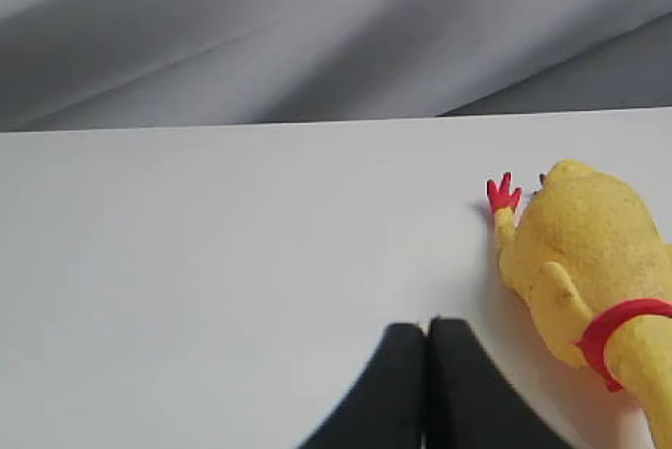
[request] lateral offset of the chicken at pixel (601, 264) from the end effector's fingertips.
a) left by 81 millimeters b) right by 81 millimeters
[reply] b
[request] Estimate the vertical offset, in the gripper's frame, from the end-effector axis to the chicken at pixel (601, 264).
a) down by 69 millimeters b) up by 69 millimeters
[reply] a
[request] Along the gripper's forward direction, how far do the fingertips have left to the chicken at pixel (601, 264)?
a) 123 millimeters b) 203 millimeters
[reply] b
